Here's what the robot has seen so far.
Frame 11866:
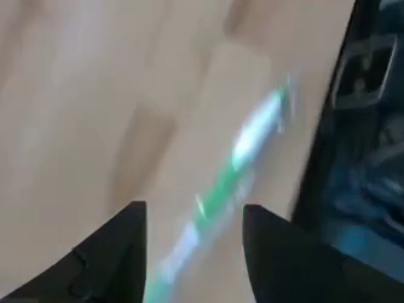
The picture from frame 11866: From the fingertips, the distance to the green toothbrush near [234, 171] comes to 184 mm.
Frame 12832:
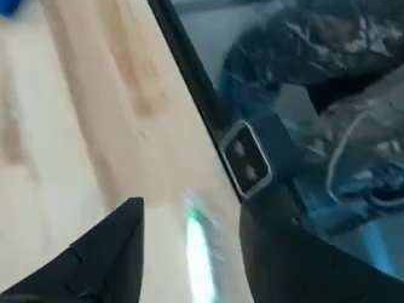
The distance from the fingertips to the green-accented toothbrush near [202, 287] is 163 mm.
